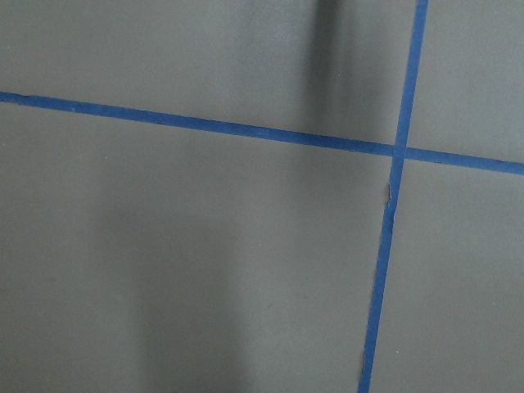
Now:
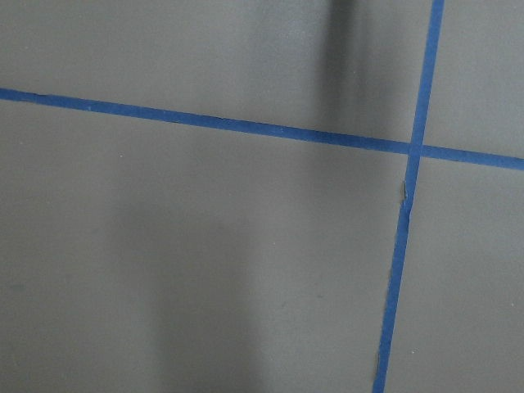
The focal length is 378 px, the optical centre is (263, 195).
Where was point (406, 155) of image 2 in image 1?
[390, 158]
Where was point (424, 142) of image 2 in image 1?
[408, 145]
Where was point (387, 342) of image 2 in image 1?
[372, 342]
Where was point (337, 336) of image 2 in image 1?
[323, 336]
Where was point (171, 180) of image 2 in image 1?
[157, 182]
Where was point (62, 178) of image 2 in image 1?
[46, 179]
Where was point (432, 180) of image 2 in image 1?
[416, 182]
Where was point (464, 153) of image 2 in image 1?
[447, 155]
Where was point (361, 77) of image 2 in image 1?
[346, 80]
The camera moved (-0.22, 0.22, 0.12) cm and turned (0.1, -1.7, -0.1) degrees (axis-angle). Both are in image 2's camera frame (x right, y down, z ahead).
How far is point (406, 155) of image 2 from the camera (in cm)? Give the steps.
Match in image 1: (390, 158)
Lens distortion: small
Corrected for the turn = (390, 158) rotated by (-0.1, 1.7, 0.1) degrees = (403, 159)
Shift in y = 159 - 155 = 4 px, too small to triangulate
Depth ≈ 32.7 cm
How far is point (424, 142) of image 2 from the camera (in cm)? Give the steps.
Match in image 1: (408, 145)
Lens distortion: small
Corrected for the turn = (408, 145) rotated by (-0.1, 1.7, 0.1) degrees = (421, 145)
Shift in x = 421 - 424 = -3 px, too small to triangulate
Depth ≈ 32.6 cm
